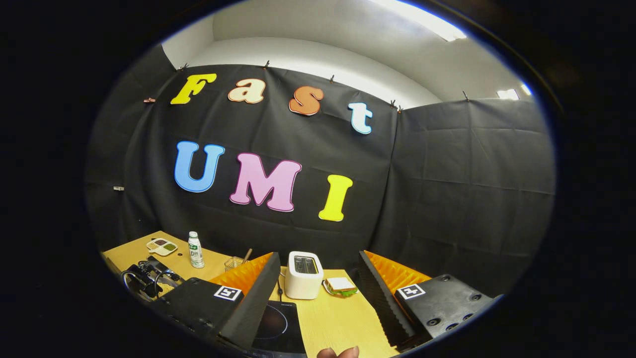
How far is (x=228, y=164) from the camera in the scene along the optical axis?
0.825m

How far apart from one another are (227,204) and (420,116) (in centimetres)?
159.2

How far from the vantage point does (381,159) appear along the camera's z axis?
1118 mm

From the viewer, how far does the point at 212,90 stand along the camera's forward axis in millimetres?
775

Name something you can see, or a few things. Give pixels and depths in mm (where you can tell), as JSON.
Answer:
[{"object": "sandwich", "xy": [341, 286], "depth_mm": 524}, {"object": "toaster", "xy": [303, 274], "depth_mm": 457}, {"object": "cooktop", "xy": [278, 325]}]

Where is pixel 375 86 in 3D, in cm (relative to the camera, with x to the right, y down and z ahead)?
(59.3, -114.8, 130.3)

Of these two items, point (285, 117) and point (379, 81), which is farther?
point (379, 81)

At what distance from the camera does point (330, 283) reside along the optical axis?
1.815 ft

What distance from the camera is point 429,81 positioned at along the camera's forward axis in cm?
156.7

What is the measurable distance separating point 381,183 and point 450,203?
1.745 ft

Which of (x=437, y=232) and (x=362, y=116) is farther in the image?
(x=362, y=116)

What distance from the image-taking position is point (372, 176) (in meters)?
1.086

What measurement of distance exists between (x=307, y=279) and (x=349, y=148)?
2.988 ft

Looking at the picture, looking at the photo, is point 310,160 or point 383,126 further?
point 383,126

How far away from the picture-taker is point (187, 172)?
723 mm

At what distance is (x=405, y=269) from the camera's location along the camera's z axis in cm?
9.4

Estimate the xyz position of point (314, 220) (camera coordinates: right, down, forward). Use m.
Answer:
(-0.027, 0.257, 0.959)

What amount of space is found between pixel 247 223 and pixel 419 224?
104.2 cm
